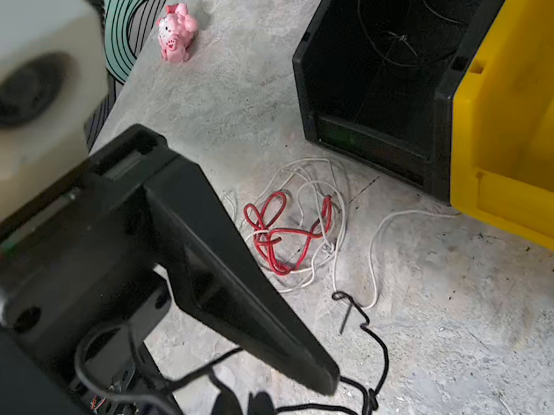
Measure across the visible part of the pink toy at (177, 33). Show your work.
Actual size: about 6.8 cm
Opposite edges: (177, 4), (177, 61)
Apparent size = 61 - 4 = 57 px
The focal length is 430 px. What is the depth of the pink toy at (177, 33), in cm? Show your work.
Distance from the camera = focal length * actual size / apparent size = 430 * 6.8 / 57 = 51.3 cm
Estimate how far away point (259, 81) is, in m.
0.441
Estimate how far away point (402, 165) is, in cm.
26.3
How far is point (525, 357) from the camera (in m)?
0.220
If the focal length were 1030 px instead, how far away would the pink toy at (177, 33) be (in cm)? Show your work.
Distance from the camera = focal length * actual size / apparent size = 1030 * 6.8 / 57 = 122.9 cm
